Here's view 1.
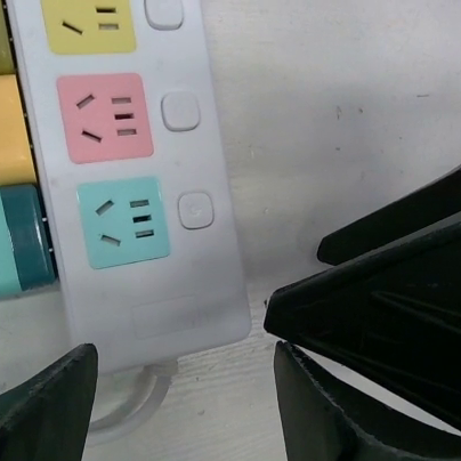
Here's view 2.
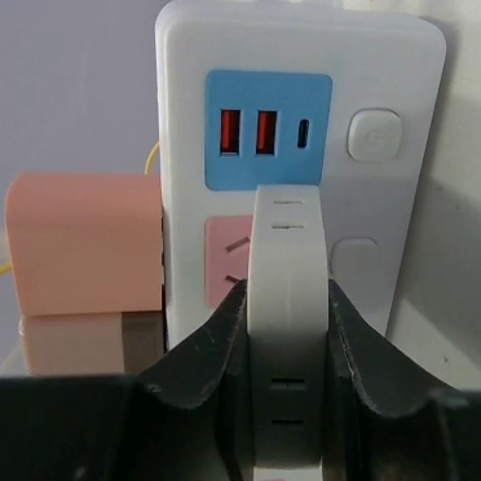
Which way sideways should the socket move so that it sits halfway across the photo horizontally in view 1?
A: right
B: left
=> A
